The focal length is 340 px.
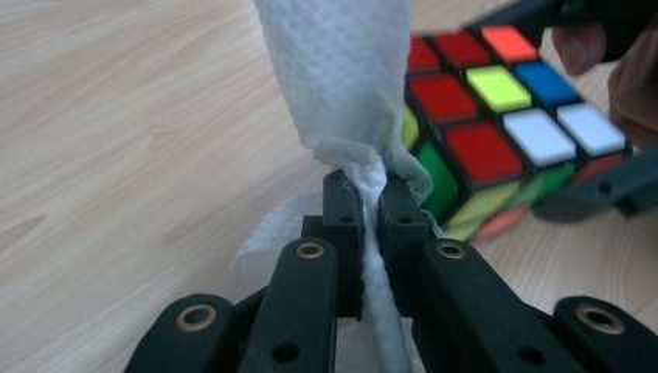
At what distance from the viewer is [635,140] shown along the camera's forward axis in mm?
167

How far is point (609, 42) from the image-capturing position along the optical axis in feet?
0.45

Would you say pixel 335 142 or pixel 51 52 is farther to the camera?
pixel 51 52

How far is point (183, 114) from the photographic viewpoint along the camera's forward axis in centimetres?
22.3

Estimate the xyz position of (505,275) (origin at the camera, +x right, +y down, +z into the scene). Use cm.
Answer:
(10.6, 5.4, 19.9)

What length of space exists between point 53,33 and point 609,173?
1.086ft

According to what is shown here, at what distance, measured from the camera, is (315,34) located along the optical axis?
0.243ft

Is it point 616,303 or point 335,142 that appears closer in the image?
point 335,142

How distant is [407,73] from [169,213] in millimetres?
154

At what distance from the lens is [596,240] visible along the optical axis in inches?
8.86

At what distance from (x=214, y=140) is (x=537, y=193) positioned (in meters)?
0.18

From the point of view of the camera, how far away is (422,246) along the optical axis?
0.08m

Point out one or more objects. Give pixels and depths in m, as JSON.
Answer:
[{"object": "soft white wipe", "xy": [342, 86], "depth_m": 0.081}]

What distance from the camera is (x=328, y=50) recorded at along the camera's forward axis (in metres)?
0.08

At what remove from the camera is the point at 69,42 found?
0.786 ft

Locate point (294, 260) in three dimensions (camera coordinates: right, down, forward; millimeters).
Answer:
(-7, 15, 69)

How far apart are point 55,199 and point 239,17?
198 millimetres

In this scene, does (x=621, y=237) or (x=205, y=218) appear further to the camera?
(x=621, y=237)
